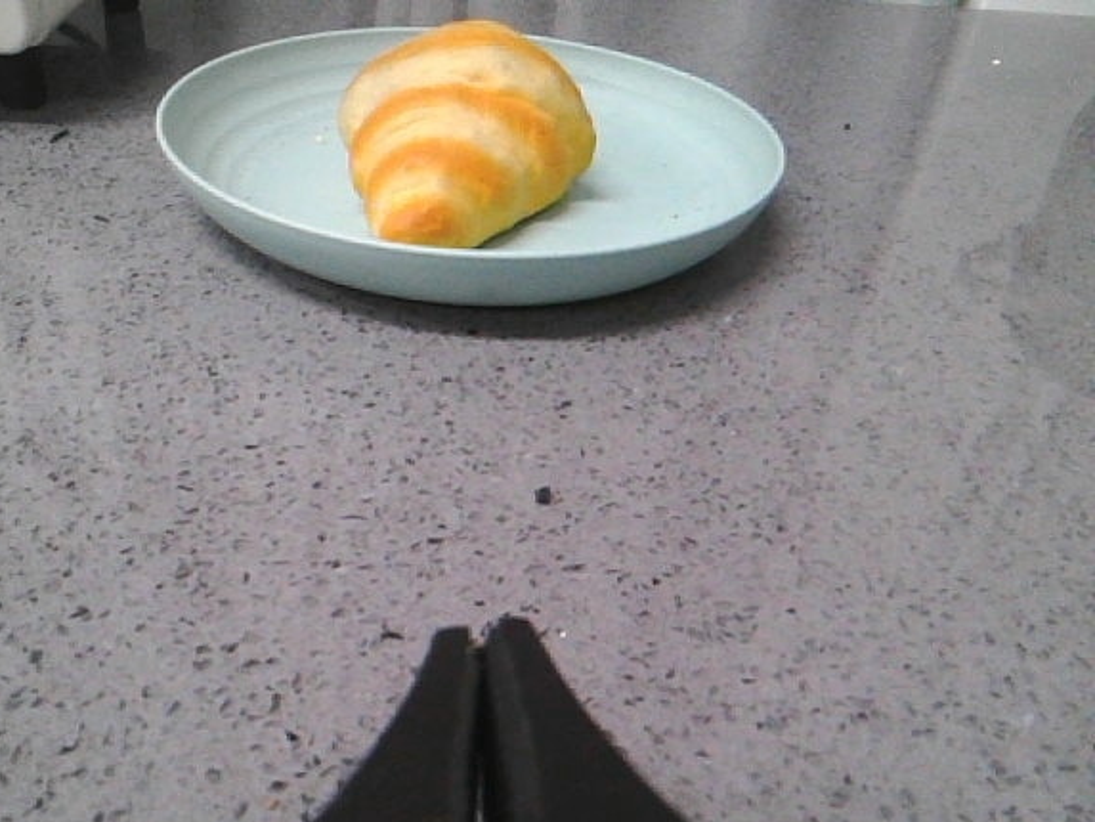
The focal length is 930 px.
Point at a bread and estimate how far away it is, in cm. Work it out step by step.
Pixel: (465, 129)
Opposite edges: (352, 179), (579, 88)
Apparent size = sqrt((579 - 352)**2 + (179 - 88)**2) = 245 px
True size ~ 7.8 cm
Distance from the camera = focal length * true size / apparent size = 930 * 7.8 / 245 = 29.6 cm
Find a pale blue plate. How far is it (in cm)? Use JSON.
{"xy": [675, 192], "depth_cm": 32.8}
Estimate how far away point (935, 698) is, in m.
0.17
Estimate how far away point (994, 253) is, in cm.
31.5
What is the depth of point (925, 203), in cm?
34.6
